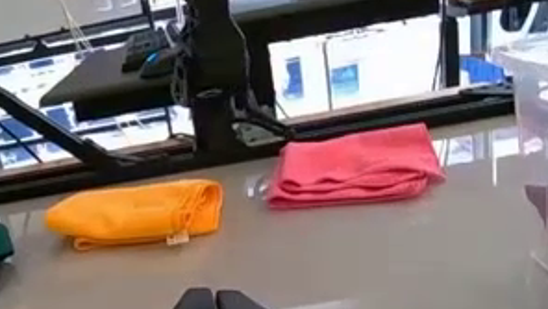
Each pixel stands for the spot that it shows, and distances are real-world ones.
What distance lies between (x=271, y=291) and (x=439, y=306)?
0.384 ft

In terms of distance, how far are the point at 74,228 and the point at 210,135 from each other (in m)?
0.238

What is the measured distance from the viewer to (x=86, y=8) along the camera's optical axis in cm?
278.1

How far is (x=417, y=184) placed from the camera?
60.5cm

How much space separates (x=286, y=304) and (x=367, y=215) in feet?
0.523

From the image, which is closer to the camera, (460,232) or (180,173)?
(460,232)

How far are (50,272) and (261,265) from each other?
194 millimetres

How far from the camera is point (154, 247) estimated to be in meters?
0.559

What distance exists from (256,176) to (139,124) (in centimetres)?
39.5

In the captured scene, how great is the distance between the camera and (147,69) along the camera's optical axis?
1087 mm

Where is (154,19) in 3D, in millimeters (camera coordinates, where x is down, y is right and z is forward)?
(-617, -551, 2828)

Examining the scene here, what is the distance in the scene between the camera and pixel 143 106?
41.17 inches

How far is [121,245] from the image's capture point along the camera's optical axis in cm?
56.7

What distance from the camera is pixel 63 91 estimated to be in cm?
106.7

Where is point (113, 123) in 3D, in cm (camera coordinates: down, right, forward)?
(-5.5, -27.8, 104.7)

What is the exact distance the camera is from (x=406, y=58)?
3232 mm

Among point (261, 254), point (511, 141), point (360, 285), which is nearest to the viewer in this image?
point (360, 285)

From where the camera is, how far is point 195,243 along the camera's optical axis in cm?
55.5

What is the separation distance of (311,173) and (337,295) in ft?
0.696

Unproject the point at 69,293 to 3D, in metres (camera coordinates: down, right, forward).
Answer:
(0.116, -0.170, 0.487)

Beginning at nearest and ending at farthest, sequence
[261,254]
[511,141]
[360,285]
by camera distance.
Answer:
[360,285] < [261,254] < [511,141]

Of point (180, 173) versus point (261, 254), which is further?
point (180, 173)
